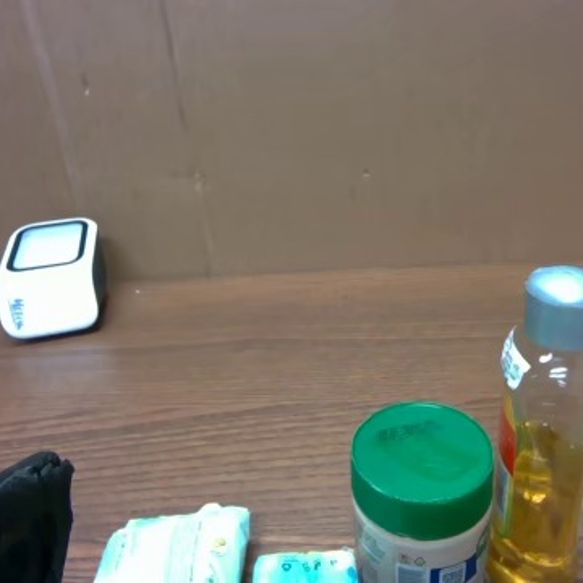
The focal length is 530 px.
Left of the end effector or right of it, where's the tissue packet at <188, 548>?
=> left
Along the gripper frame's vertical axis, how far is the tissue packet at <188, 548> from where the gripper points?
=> 0.153 metres down
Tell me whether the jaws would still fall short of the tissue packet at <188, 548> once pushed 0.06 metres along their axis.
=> yes
